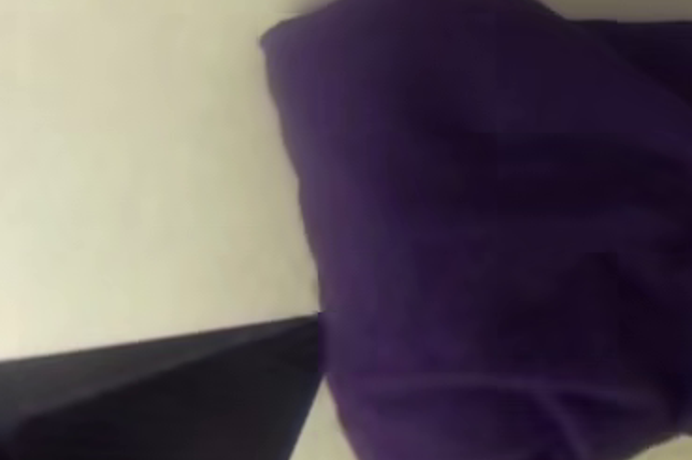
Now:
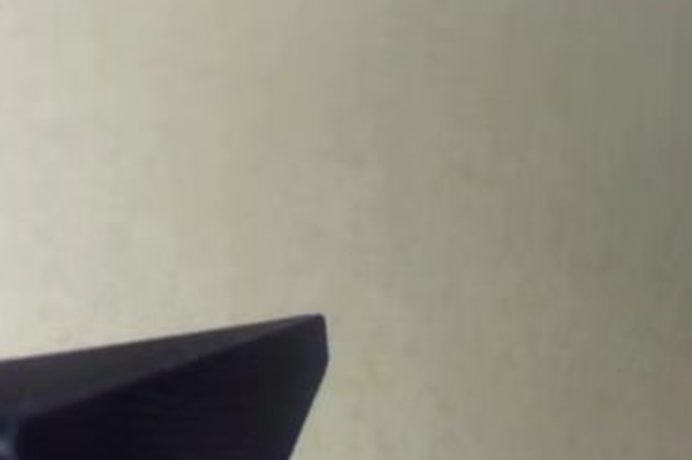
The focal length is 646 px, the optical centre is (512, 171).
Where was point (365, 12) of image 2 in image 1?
hidden
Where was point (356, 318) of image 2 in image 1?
out of view
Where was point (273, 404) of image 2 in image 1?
on the gripper
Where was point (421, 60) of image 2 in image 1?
hidden
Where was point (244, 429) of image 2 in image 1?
on the gripper
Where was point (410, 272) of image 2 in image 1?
out of view
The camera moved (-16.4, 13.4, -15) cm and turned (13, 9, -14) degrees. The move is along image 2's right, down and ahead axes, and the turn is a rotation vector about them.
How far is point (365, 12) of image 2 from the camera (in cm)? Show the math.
Same point in image 1: hidden, so can't triangulate
Depth ~ 28.0 cm
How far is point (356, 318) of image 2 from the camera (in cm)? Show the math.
Same point in image 1: out of view, so can't triangulate
Depth ~ 26.9 cm
